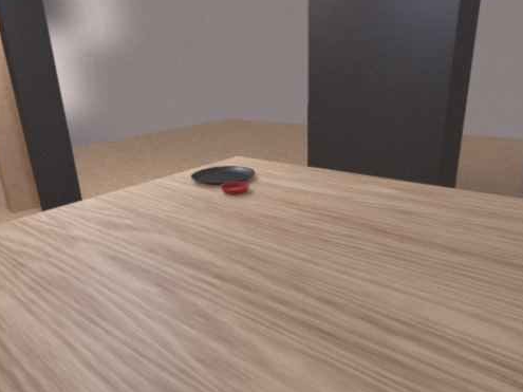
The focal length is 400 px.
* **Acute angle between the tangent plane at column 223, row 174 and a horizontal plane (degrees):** 2
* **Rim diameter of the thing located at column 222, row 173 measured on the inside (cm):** 13.2
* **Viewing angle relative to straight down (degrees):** 72
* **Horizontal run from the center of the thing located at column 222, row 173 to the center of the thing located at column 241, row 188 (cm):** 10.5
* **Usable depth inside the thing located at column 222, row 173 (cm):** 0.8
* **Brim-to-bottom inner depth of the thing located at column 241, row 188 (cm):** 1.0
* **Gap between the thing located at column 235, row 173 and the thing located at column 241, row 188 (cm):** 0.7
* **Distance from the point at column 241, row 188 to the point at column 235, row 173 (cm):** 11.5
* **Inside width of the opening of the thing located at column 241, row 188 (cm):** 5.2
